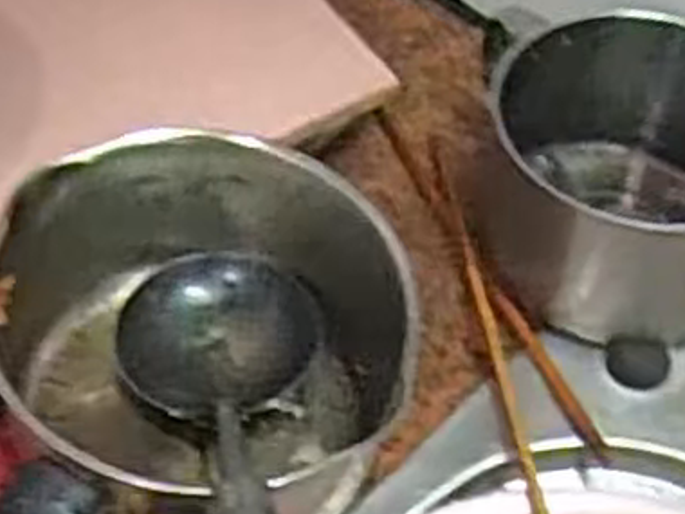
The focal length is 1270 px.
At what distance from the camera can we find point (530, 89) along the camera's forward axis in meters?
0.634

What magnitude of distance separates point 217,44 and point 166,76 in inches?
1.38

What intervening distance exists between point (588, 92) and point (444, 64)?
126 millimetres

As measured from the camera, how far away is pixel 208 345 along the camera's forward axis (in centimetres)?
59.1

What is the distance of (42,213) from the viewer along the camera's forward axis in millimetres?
530

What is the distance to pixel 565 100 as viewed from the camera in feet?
2.077

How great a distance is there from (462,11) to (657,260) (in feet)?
0.793

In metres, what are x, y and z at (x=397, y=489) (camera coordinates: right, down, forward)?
(0.024, 0.102, 0.559)

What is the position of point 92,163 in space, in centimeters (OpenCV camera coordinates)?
(-10.3, -3.9, 52.7)

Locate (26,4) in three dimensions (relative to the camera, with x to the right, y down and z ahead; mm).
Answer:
(-165, -132, 668)

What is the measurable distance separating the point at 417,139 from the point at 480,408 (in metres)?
0.173

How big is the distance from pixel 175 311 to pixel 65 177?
0.091 meters

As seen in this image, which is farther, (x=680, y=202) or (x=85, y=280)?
(x=680, y=202)

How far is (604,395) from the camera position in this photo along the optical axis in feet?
1.950

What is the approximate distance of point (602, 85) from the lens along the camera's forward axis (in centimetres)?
62.7

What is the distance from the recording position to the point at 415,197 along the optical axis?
665 millimetres

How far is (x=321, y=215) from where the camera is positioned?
0.589m

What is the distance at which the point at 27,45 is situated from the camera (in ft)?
2.131

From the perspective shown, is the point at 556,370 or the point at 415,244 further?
the point at 415,244

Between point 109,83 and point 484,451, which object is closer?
point 484,451

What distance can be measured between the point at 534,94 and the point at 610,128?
4.1 cm
